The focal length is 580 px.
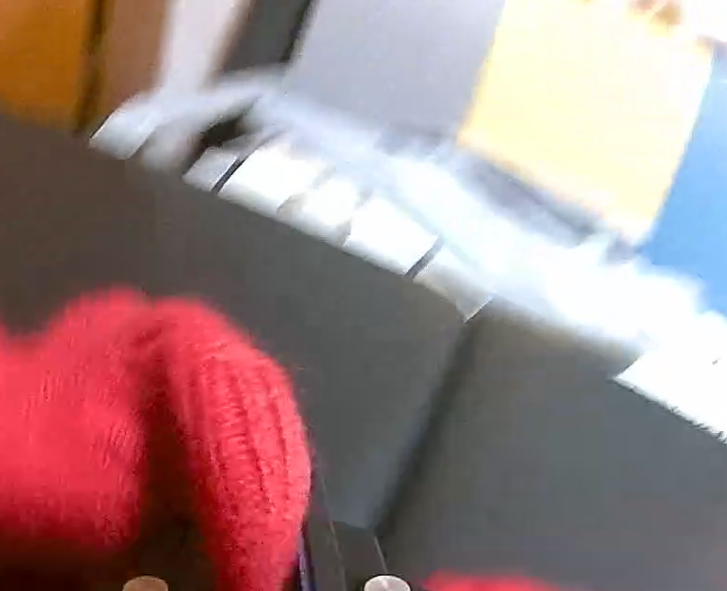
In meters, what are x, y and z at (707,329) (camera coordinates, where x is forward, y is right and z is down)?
(0.846, 0.581, 0.050)

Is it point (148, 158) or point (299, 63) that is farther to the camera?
point (299, 63)

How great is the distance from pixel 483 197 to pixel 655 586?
0.686m

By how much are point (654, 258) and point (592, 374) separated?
572 millimetres

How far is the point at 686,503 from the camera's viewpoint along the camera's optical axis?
1.237ft

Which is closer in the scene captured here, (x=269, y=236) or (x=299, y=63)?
(x=269, y=236)

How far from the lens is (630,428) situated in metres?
0.439

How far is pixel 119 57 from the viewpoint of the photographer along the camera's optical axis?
1309mm

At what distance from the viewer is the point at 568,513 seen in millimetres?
336

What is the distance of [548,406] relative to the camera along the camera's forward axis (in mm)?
430

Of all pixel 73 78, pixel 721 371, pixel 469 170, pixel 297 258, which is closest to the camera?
pixel 297 258

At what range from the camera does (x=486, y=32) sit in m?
0.972

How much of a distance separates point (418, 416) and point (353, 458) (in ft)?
0.218

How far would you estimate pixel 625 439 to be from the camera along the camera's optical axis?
424 mm

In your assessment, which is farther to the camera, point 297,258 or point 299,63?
point 299,63

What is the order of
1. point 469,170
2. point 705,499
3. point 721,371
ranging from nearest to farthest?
point 705,499
point 721,371
point 469,170

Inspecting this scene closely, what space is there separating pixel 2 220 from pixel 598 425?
0.513 m

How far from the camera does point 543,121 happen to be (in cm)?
96.7

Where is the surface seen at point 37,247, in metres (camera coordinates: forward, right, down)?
(0.393, -0.248, -0.039)

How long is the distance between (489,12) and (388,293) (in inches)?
28.71

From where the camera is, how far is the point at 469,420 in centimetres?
38.7

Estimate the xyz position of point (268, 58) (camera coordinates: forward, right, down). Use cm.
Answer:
(116.2, -18.9, -51.0)

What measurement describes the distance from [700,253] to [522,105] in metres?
0.416
